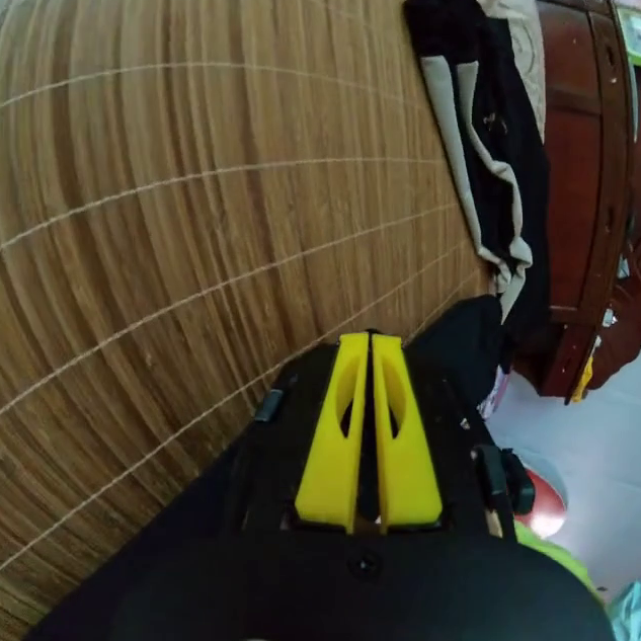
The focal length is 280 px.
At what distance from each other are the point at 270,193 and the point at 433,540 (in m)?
0.176

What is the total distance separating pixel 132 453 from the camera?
0.128 meters

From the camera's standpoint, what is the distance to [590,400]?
0.894m

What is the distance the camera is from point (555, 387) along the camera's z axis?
85.1cm

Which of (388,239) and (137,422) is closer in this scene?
(137,422)

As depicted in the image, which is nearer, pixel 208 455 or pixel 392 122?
pixel 208 455

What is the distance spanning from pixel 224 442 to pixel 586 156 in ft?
3.270

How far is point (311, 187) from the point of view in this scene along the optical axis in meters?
0.181

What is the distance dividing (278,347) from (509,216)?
19.32 inches

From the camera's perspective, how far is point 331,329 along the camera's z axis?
0.737 feet

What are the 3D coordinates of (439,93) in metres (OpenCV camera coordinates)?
(0.122, -0.260, 0.245)

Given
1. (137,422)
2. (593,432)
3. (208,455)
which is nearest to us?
(137,422)

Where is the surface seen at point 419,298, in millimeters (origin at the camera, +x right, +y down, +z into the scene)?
(118, -28, 328)

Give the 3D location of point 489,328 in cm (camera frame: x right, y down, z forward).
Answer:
(28.8, 1.0, 43.1)

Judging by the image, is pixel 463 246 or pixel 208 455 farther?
pixel 463 246

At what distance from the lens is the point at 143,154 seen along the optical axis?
0.107 meters

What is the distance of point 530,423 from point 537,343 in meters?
0.573

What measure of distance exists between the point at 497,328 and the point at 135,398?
0.539m

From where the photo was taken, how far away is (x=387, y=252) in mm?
259

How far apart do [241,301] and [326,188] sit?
98 mm

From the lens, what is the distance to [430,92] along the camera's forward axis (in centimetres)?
24.8

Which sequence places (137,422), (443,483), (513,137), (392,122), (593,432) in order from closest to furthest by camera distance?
(443,483), (137,422), (392,122), (513,137), (593,432)

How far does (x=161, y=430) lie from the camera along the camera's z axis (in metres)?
0.140
